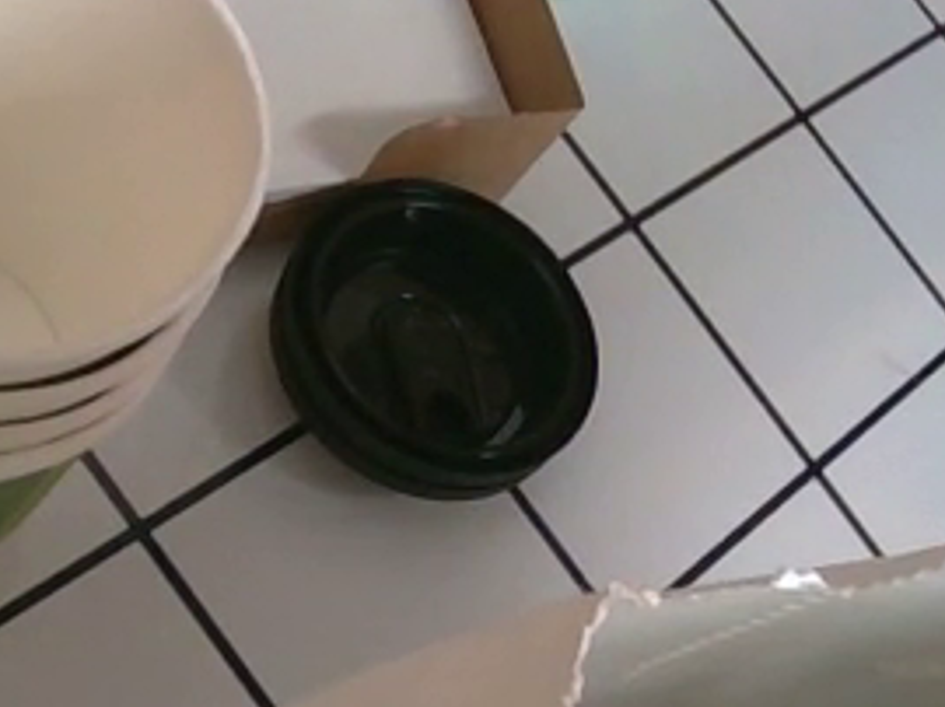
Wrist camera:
width of the loose black lid located at column 435, row 341 (millimetres)? Digits only. 91
What distance separates the loose black lid located at column 435, row 341 from the camera (millimetres)? Digits only. 387
